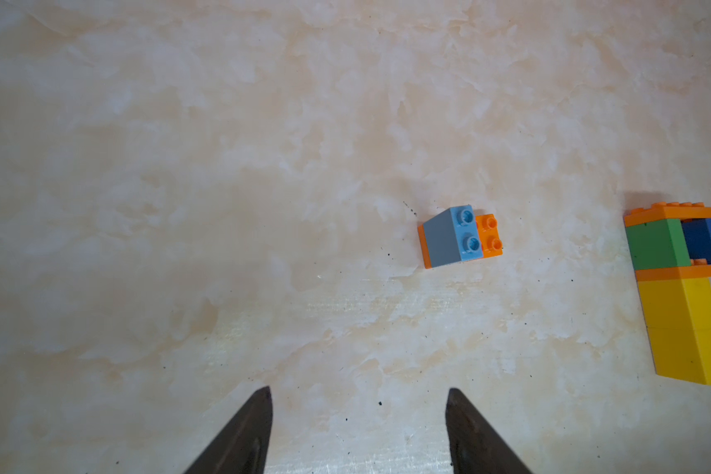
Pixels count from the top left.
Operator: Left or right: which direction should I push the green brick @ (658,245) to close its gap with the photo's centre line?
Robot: left
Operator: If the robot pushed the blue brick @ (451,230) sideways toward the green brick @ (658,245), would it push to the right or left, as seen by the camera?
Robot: right
